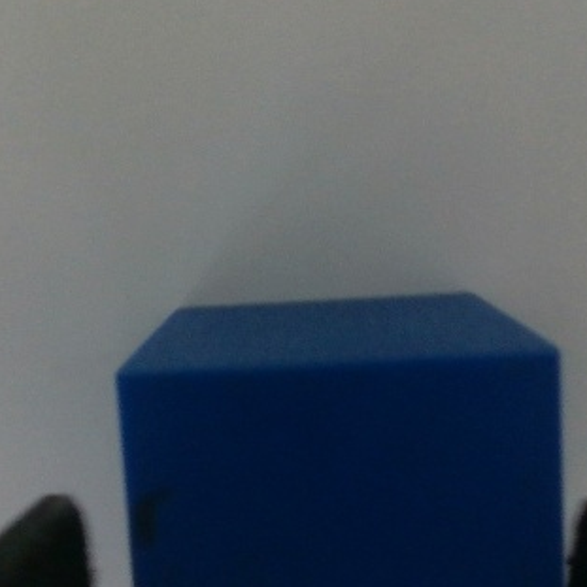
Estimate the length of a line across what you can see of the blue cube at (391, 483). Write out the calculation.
True size ≈ 5.7 cm
Endpoints: (125, 487), (560, 481)
Size in the image = √((560 - 125)² + (487 - 481)²) = 435 px
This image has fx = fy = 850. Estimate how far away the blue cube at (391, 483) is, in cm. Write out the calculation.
Distance from the camera = focal length · true size / size in the image = 850 · 5.7 / 435 = 11.1 cm
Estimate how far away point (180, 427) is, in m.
0.108
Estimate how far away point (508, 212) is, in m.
0.157
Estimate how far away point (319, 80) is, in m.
0.155
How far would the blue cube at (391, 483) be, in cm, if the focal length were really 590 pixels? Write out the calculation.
Distance from the camera = focal length · true size / size in the image = 590 · 5.7 / 435 = 7.7 cm
